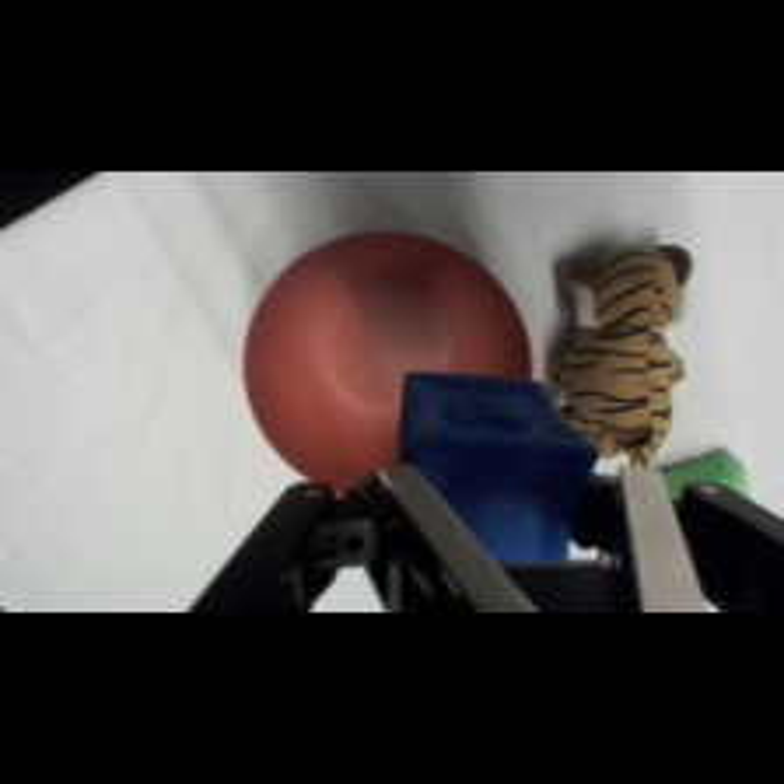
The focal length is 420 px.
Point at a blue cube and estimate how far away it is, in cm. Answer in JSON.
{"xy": [495, 460], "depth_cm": 12.2}
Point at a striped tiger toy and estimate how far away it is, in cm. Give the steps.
Pixel: (624, 351)
Endpoints: (603, 458), (634, 247)
Span in the image = sqrt((634 - 603)^2 + (458 - 247)^2) = 213 px
Physical span ≈ 12.5 cm
Distance from the camera = focal length * physical span / span in the image = 420 * 12.5 / 213 = 24.6 cm
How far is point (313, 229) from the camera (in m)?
0.277
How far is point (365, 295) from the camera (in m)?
0.292
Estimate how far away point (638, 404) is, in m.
0.239
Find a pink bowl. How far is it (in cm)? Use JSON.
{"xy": [358, 358], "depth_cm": 30.9}
